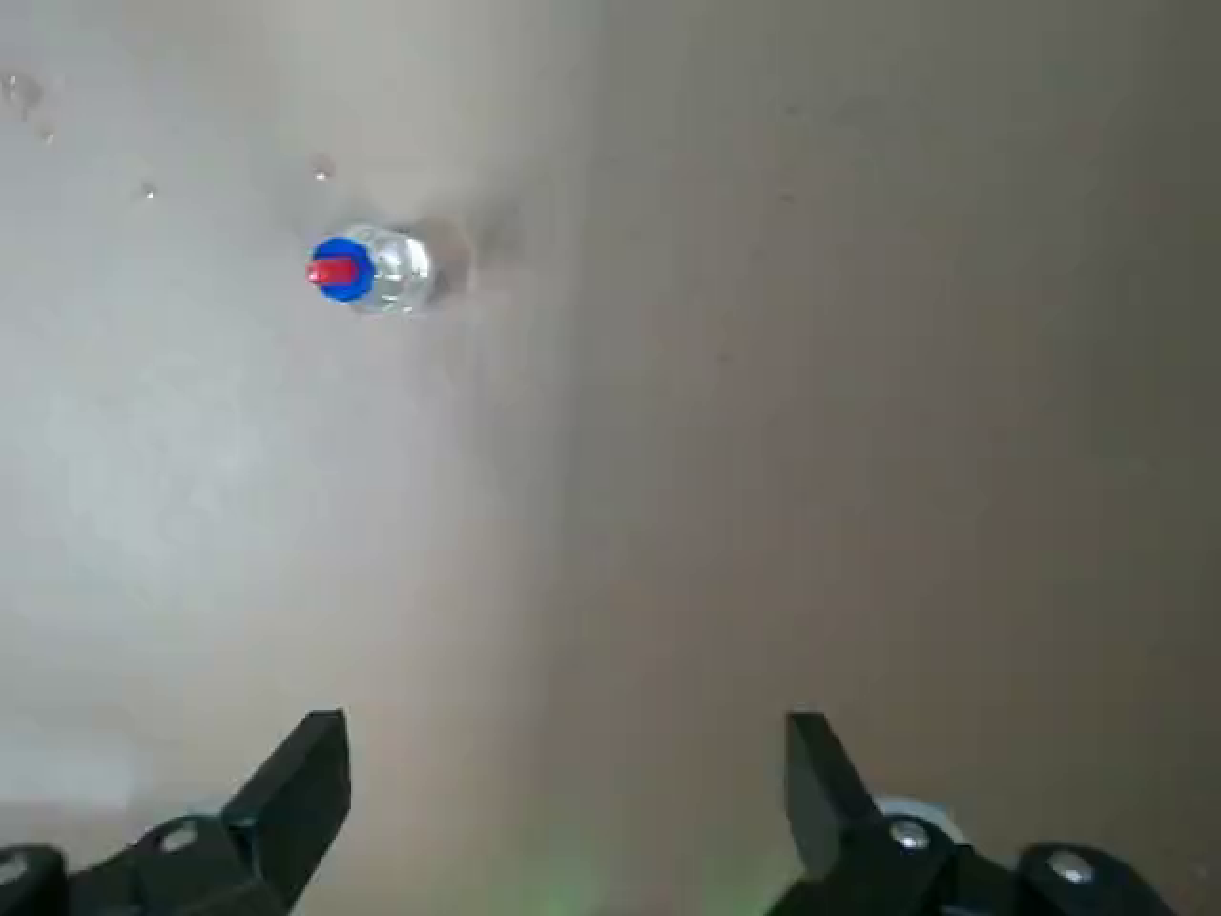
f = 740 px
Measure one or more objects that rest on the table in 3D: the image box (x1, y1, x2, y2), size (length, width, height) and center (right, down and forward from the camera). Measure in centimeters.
- clear plastic bottle: [309, 223, 469, 313], [5.9, 5.4, 11.3], [-13.4, -12.2, 46.6] cm

